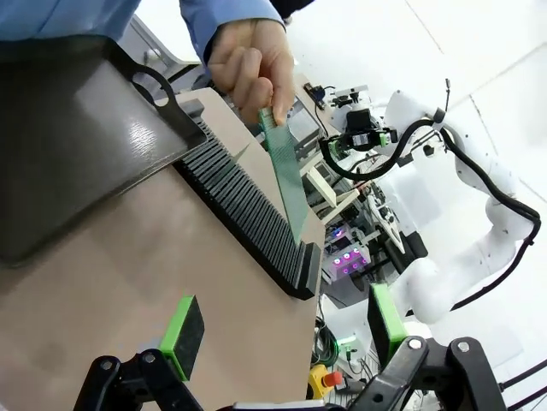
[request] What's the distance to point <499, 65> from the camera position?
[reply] 313.9 centimetres
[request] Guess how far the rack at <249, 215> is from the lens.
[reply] 64.1 centimetres
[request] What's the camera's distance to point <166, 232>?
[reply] 45.5 centimetres
